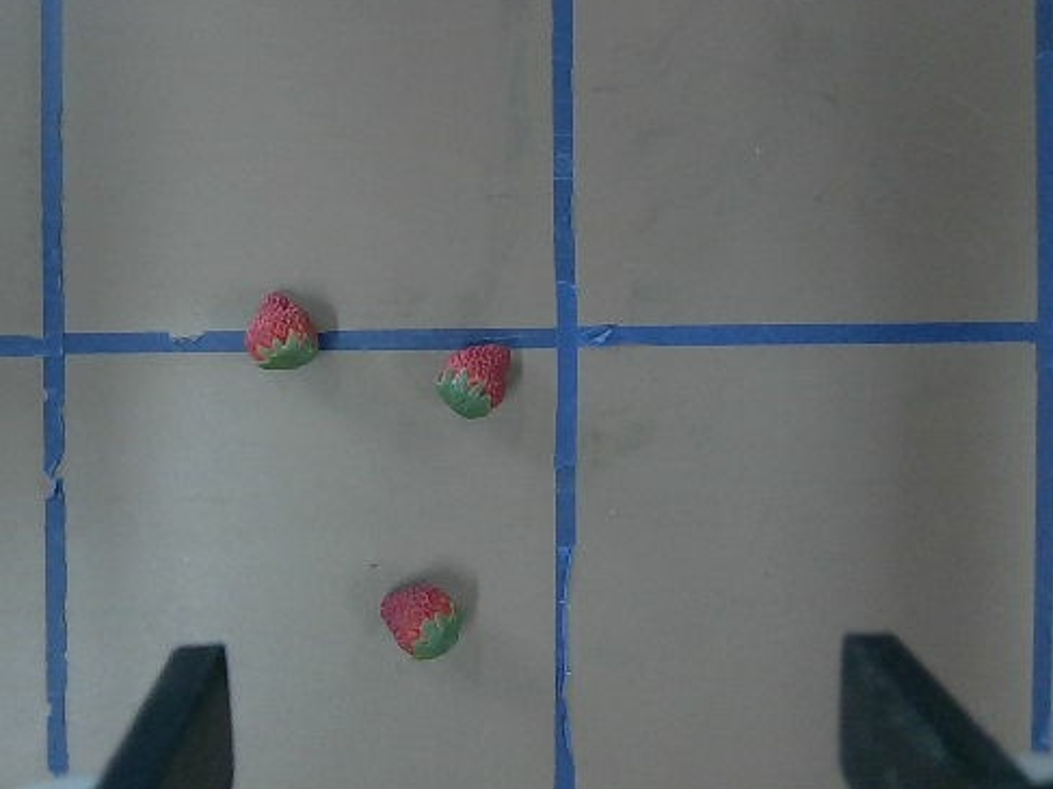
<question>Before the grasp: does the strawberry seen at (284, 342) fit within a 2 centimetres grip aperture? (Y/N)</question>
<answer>N.</answer>
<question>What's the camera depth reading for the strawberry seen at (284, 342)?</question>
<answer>Around 45 centimetres.</answer>
